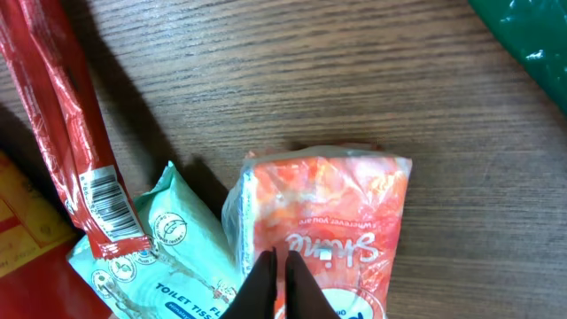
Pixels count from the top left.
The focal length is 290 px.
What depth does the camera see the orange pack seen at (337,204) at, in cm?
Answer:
Its depth is about 9.3 centimeters.
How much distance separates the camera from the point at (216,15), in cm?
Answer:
Estimated at 10.9 centimeters.
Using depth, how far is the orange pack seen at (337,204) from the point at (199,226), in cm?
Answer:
It comes to 6.4 centimeters.
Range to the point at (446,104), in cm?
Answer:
10.1 centimeters, roughly.
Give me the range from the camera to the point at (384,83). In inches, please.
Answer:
It's roughly 4.1 inches from the lens.
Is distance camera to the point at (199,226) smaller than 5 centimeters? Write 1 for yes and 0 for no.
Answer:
0
